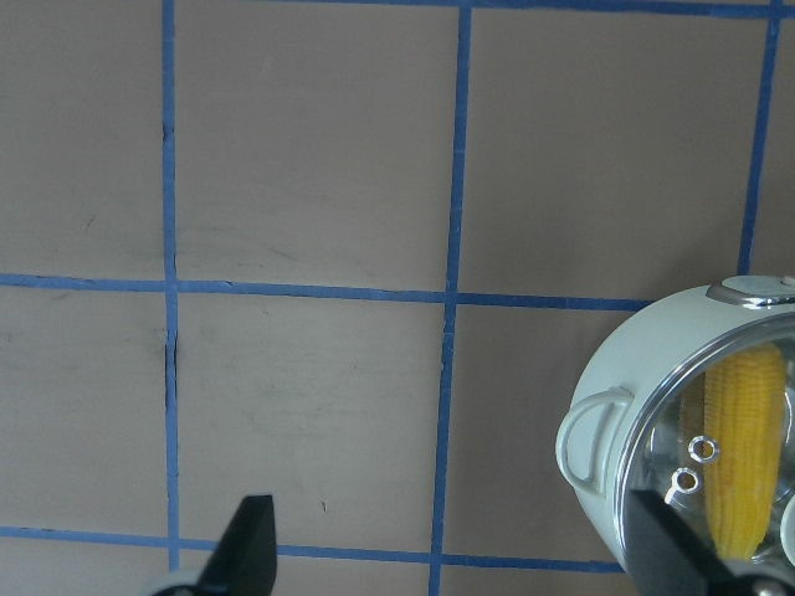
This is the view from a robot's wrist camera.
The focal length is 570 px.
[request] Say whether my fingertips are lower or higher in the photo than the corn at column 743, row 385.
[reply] lower
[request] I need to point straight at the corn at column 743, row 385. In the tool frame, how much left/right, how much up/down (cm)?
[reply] right by 22.2 cm and down by 2.6 cm
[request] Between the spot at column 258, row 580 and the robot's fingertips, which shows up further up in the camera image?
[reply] the robot's fingertips
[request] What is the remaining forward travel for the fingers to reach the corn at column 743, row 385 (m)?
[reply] 0.230 m
